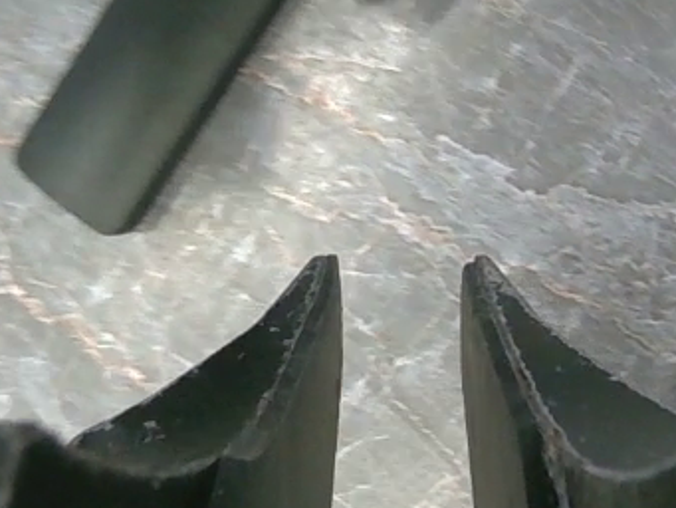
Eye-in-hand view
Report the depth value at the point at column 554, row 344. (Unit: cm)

10.2cm

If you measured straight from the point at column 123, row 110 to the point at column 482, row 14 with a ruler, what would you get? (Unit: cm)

9.7cm

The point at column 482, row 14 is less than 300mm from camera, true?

yes

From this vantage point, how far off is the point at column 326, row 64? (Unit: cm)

22.1cm

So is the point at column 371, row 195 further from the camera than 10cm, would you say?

yes

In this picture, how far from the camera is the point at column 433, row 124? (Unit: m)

0.214m

